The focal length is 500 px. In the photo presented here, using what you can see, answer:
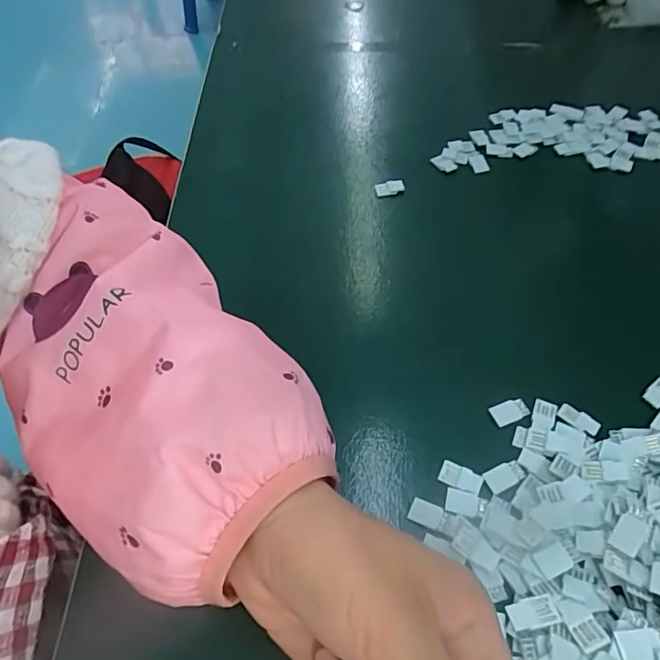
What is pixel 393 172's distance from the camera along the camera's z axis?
0.391 m

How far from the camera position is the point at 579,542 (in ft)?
0.750

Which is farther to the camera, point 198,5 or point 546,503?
point 198,5

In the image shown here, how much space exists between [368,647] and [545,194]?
1.212 ft

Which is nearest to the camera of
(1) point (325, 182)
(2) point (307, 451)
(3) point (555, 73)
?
(2) point (307, 451)

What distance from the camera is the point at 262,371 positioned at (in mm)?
206

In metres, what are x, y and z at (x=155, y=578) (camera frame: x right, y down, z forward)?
(-0.064, 0.091, 0.184)

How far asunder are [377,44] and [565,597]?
49.5cm

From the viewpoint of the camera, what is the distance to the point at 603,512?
22.9cm

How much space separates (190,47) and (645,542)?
8.257 feet

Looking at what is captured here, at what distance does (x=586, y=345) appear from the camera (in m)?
0.497

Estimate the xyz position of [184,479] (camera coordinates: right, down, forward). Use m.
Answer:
(-0.051, 0.052, 0.175)

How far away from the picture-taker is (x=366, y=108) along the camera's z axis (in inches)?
17.29

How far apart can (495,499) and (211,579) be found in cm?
14.0

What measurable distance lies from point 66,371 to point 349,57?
425 mm

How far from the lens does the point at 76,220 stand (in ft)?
0.798

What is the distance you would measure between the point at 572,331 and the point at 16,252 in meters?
0.464

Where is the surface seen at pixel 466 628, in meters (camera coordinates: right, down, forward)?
(0.046, 0.101, 0.169)

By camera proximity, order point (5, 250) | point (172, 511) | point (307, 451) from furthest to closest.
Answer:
point (5, 250)
point (307, 451)
point (172, 511)

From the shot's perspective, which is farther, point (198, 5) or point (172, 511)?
point (198, 5)

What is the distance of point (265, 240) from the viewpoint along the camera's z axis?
0.380 m

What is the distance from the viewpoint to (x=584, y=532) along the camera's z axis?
0.229 metres

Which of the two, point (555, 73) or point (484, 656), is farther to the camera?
point (555, 73)
